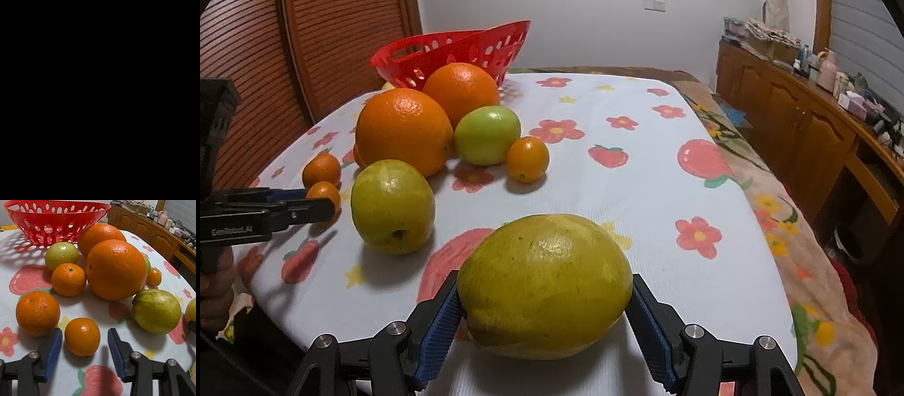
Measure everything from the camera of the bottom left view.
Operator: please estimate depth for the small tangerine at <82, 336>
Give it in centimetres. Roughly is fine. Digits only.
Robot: 10
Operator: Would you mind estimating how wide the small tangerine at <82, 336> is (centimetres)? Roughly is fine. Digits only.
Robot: 3
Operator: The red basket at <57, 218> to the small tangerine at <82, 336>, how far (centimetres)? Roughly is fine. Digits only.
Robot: 18
